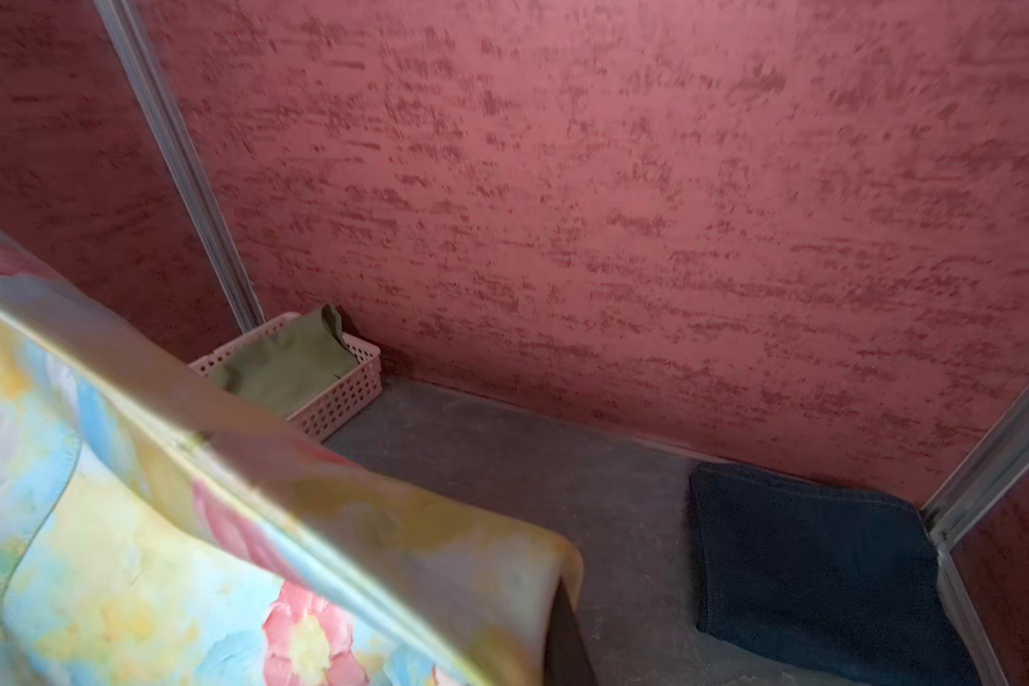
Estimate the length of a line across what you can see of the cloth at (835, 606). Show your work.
Physical span ≈ 20.6 cm
Edge pixels: (815, 669), (873, 493)
Span in pixels = sqrt((873 - 815)^2 + (669 - 493)^2) = 185 px
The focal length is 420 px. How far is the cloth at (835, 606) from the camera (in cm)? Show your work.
Depth = focal length * physical span / span in pixels = 420 * 20.6 / 185 = 46.8 cm
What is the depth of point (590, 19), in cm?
41.8
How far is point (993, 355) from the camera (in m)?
0.463
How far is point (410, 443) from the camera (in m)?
0.673
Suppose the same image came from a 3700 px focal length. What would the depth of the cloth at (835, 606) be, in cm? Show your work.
Depth = focal length * physical span / span in pixels = 3700 * 20.6 / 185 = 412.0 cm
